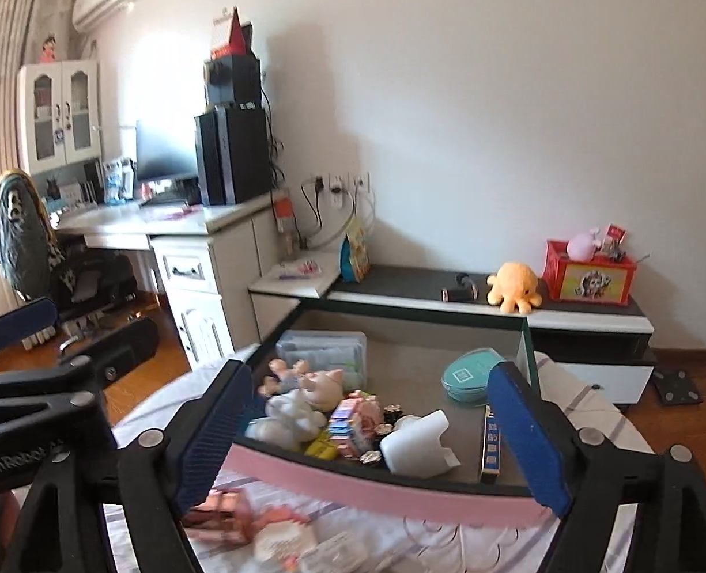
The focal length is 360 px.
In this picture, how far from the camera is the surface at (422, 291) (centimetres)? 125.0 centimetres
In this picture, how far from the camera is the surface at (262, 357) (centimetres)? 36.0 centimetres
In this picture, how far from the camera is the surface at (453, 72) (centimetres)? 110.6 centimetres
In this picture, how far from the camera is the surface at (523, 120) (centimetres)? 109.7 centimetres
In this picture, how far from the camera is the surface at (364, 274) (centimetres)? 141.3 centimetres
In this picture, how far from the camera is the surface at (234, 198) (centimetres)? 123.1 centimetres
